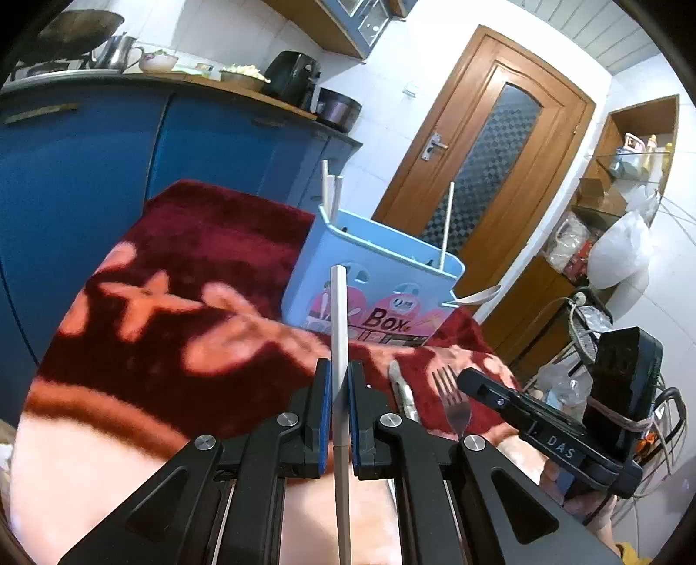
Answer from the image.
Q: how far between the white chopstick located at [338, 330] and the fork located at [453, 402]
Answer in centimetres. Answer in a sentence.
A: The actual distance between the white chopstick located at [338, 330] and the fork located at [453, 402] is close to 20.9 cm.
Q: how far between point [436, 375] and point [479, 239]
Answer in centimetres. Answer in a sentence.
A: The actual distance between point [436, 375] and point [479, 239] is close to 137.2 cm.
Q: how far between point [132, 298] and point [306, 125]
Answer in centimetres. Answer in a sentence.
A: The actual distance between point [132, 298] and point [306, 125] is close to 94.2 cm.
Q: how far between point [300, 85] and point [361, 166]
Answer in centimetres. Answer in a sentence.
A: The actual distance between point [300, 85] and point [361, 166] is close to 66.2 cm.
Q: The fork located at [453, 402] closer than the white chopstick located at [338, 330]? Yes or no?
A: No
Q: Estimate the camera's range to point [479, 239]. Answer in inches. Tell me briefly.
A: Along the camera's viewing axis, point [479, 239] is 54.9 in out.
